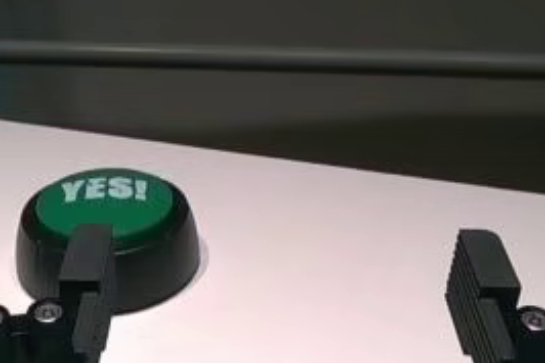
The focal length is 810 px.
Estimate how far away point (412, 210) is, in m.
0.458
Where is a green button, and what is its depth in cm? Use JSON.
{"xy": [132, 202], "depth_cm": 37.7}
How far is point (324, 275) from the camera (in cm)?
40.1
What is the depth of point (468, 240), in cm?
17.3
